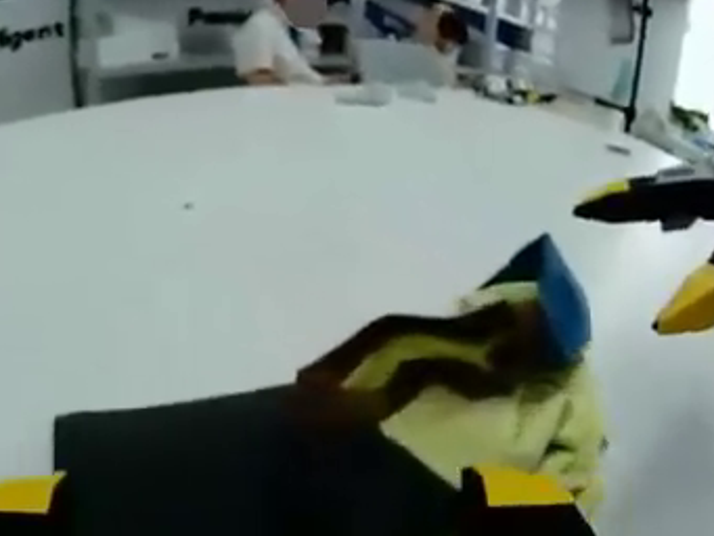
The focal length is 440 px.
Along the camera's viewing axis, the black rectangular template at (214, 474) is 181 millimeters out.
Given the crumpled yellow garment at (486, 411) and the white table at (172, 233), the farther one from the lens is the white table.
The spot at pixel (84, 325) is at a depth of 252 millimeters.
